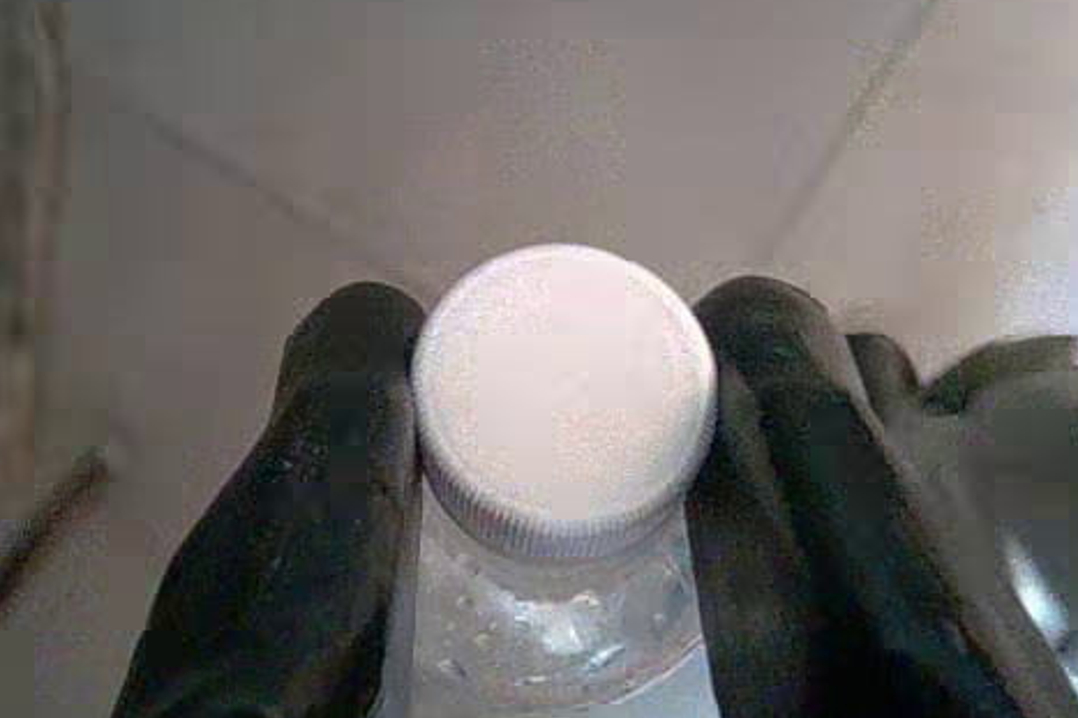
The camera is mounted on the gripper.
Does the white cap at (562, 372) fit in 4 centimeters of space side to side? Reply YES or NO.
YES

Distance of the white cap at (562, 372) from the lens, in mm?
approx. 84 millimeters

